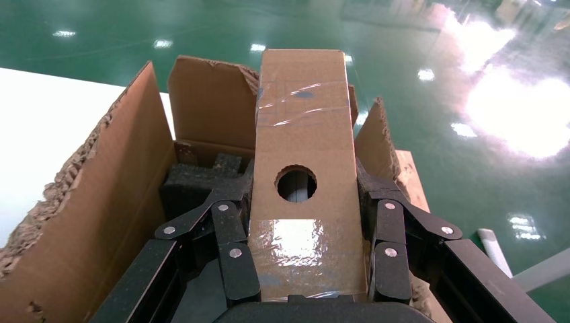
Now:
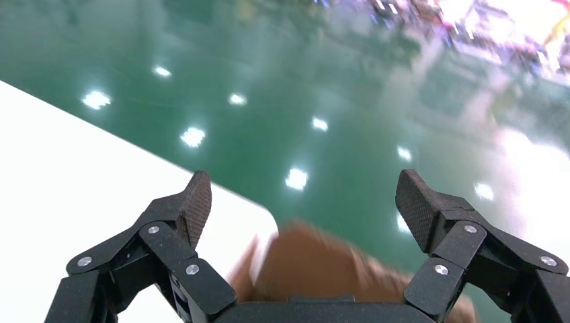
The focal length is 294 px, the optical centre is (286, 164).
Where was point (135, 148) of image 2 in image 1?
[28, 71]
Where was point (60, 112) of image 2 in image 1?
out of view
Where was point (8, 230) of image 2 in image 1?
out of view
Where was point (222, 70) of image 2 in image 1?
out of view
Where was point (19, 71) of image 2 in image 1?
out of view
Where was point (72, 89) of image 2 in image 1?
out of view
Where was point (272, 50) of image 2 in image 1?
out of view
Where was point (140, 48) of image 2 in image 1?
out of view
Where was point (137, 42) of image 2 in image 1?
out of view
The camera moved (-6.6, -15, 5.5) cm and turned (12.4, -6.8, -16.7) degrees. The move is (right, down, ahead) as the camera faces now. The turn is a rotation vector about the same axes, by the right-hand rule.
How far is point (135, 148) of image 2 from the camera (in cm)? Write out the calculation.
Match in image 1: (28, 71)
Lens distortion: small
Corrected for the turn = (28, 71) rotated by (-12.4, 6.8, 16.7) degrees = (120, 86)
Shift in y = 86 - 148 = -62 px
Pixels from centre = 86 - 164 = -78 px
Depth = (focal length * move down - pixels from centre * move ahead) / shift = (294 * (-15) - (-78) * 5.5) / (-62) = (-4410 - (-429)) / (-62) = -3981 / (-62) = 64.2 cm
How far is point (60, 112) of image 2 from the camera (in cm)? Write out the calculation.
Match in image 1: out of view, so can't triangulate
Depth ≈ 65.6 cm
